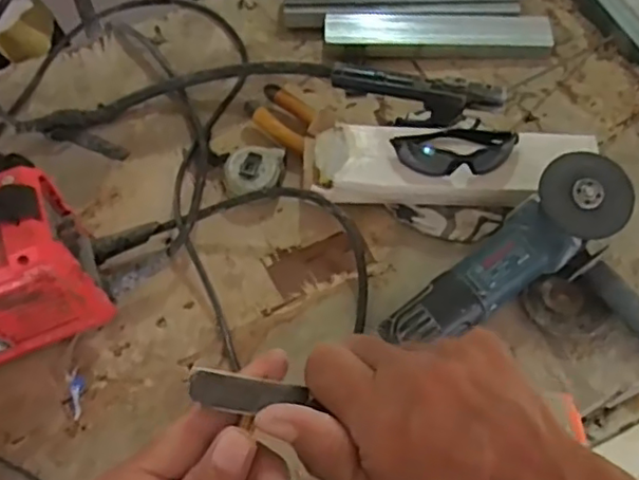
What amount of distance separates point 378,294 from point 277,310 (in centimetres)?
11.0

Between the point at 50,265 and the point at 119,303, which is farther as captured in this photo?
the point at 119,303

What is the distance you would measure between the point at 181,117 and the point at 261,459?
0.622 metres

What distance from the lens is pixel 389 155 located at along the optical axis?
0.716 m

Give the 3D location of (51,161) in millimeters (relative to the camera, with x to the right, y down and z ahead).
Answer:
(-321, -94, 806)

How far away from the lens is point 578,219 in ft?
2.067

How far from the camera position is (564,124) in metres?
0.789

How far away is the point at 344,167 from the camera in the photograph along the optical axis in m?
0.714

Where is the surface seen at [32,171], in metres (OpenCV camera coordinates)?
(-0.260, -0.062, 0.610)

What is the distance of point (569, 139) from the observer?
733mm

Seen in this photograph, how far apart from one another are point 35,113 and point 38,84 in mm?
39

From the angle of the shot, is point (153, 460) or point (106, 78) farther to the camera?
point (106, 78)

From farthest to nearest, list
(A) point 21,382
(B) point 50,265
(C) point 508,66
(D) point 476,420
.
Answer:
(C) point 508,66
(A) point 21,382
(B) point 50,265
(D) point 476,420

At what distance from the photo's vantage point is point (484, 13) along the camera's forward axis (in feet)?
2.775

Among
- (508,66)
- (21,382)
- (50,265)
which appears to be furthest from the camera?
(508,66)

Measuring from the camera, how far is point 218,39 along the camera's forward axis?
872 millimetres

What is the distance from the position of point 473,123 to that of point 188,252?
0.370m

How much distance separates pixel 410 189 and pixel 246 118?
0.239m

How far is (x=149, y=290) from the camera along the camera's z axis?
716 millimetres

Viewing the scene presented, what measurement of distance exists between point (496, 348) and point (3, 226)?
46.0 cm

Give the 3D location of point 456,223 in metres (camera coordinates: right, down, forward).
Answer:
(0.154, -0.018, 0.723)

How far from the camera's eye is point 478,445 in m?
0.249
